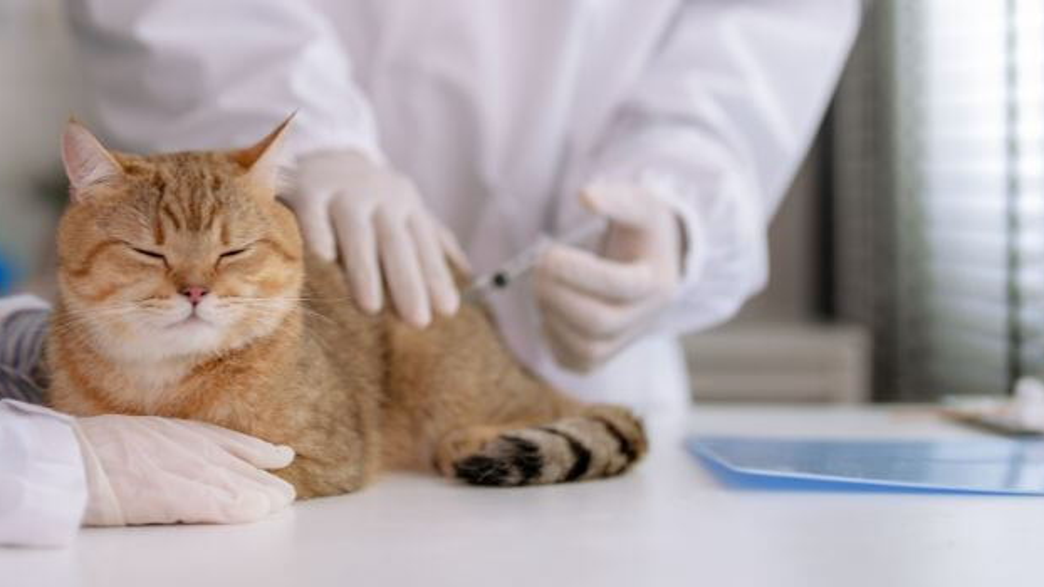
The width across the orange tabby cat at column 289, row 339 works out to 6 in.
